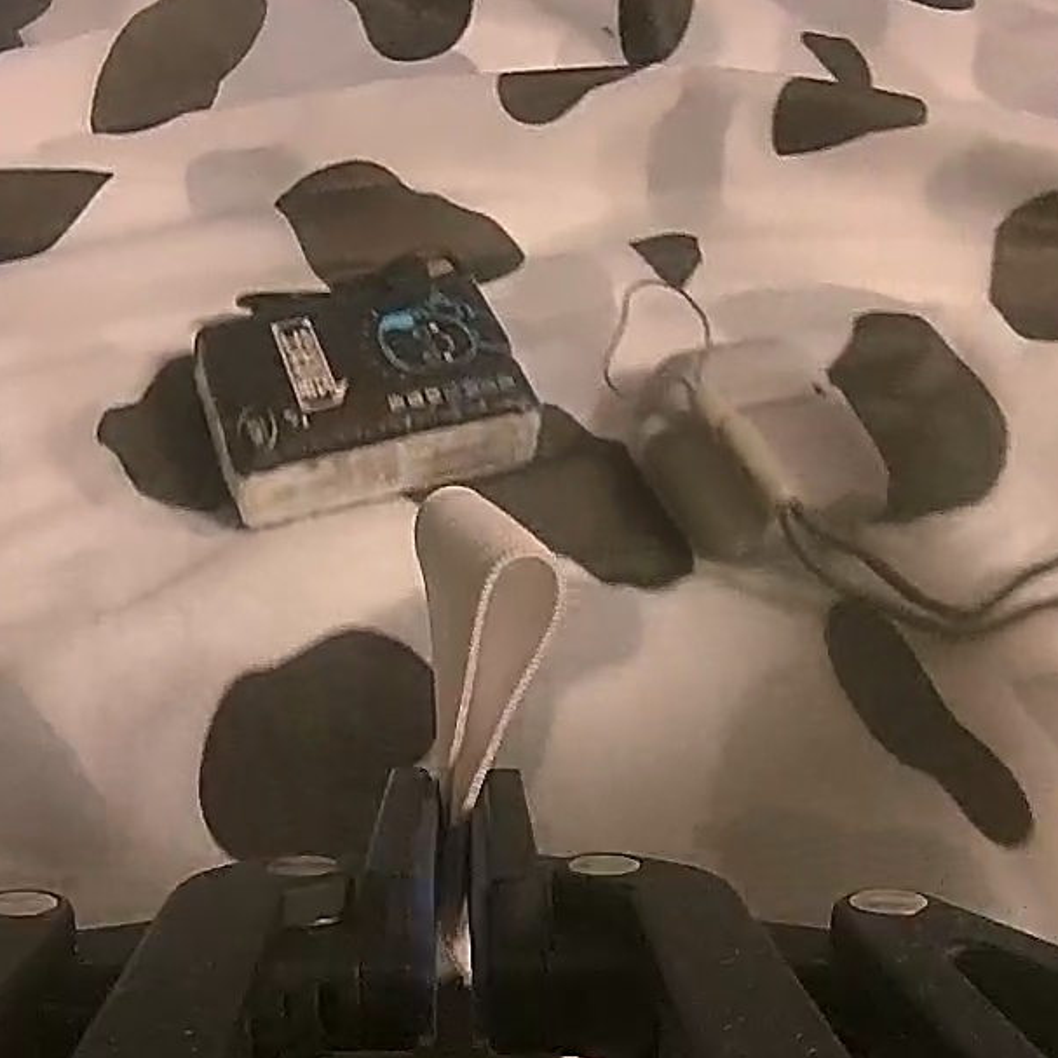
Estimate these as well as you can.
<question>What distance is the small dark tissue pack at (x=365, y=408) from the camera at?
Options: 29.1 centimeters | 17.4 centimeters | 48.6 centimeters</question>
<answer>29.1 centimeters</answer>
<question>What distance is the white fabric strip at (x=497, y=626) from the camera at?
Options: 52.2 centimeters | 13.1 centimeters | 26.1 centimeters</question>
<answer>13.1 centimeters</answer>
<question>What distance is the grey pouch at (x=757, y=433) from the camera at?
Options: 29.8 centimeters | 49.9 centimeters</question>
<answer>29.8 centimeters</answer>
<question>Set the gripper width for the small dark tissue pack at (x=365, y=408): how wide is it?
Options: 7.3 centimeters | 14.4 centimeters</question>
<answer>7.3 centimeters</answer>
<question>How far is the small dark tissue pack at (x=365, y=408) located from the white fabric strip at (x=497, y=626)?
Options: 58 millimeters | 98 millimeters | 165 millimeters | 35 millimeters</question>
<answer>165 millimeters</answer>
